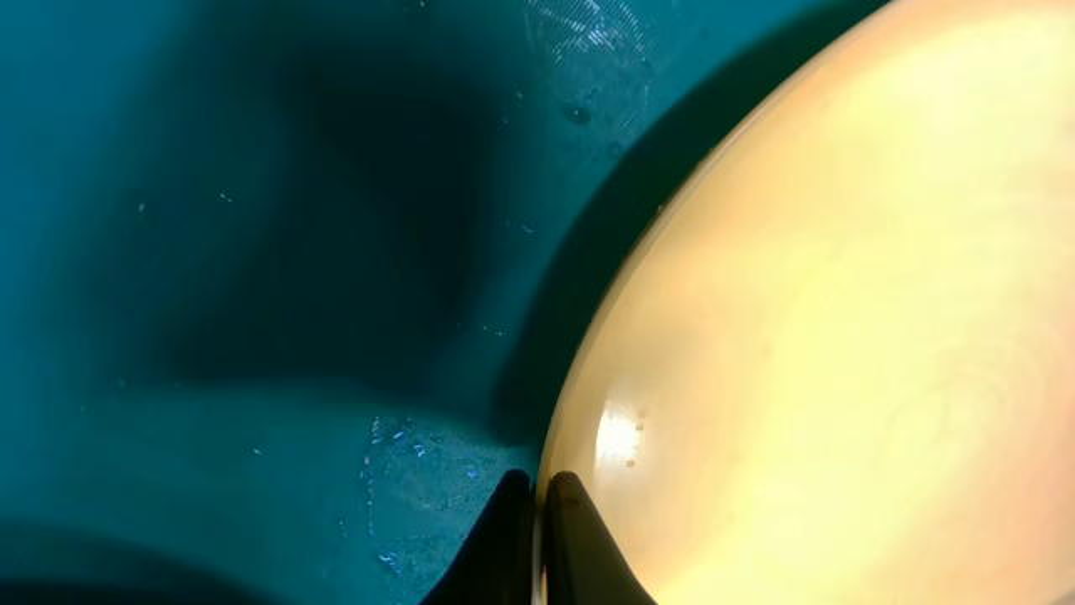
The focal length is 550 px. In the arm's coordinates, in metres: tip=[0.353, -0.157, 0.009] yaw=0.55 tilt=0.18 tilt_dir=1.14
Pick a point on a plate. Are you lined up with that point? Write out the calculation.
Plate: pixel (842, 336)
Going straight down, the gripper lands at: (526, 453)
Offset right in the picture ≈ 0.059 m
Offset up in the picture ≈ 0.025 m
Picture right, in the arm's axes = (cos(yaw), sin(yaw)) = (cos(0.55), sin(0.55)) = (0.853, 0.523)
Picture up, in the arm's axes = (-sin(yaw), cos(yaw)) = (-0.523, 0.853)
Move = offset right × picture right + offset up × picture up = 0.059 × (0.853, 0.523) + 0.025 × (-0.523, 0.853) = (0.037, 0.052) m
Target = tip + move = (0.353, -0.157) + (0.037, 0.052) = (0.390, -0.105) m
Length of the move = √(0.037² + 0.052²) = 0.064 m
Lined up (within 0.02 m)? 0.064 ≥ 0.02, so no
